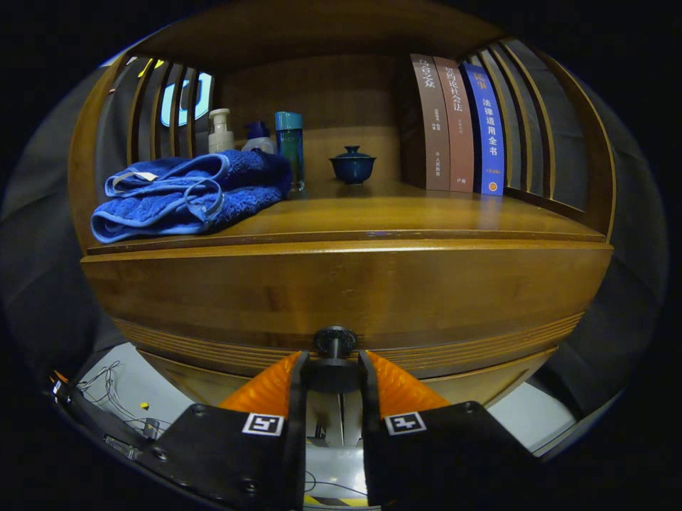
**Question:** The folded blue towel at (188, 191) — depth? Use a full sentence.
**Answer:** From the lens, the folded blue towel at (188, 191) is about 11.7 cm away.

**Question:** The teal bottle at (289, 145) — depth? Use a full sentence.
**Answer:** From the lens, the teal bottle at (289, 145) is about 29.6 cm away.

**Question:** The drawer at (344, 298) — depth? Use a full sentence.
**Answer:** From the lens, the drawer at (344, 298) is about 12.2 cm away.

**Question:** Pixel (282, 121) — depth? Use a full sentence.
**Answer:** From the lens, pixel (282, 121) is about 27.0 cm away.

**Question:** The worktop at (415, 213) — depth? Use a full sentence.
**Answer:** From the lens, the worktop at (415, 213) is about 15.5 cm away.

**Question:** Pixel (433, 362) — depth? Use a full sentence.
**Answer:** From the lens, pixel (433, 362) is about 13.6 cm away.

